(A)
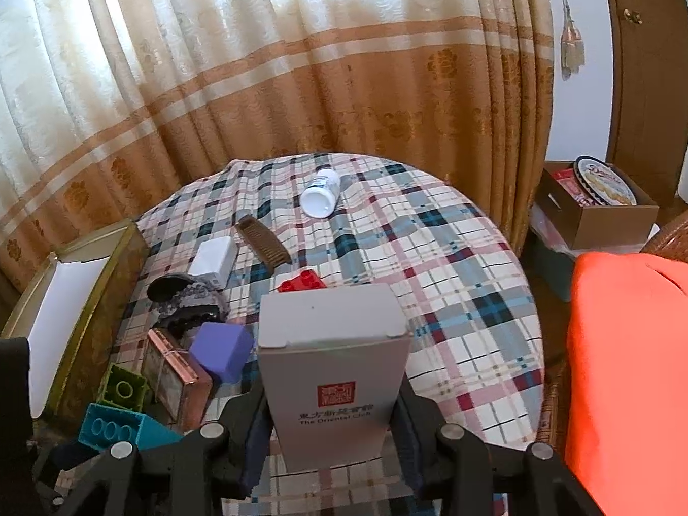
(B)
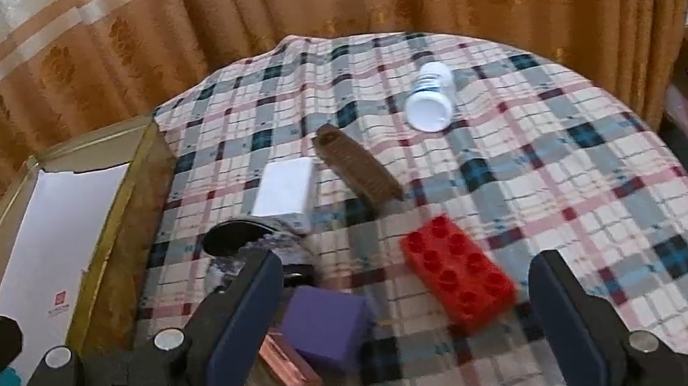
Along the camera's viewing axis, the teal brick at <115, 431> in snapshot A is 5.7 inches out.
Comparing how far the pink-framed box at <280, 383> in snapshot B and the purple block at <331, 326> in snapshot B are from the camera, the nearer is the pink-framed box.
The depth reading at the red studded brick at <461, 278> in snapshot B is 7.7 inches.
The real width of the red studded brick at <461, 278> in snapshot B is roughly 1.3 inches.
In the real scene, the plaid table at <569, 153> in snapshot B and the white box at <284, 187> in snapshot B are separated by 7.4 inches, point to point.
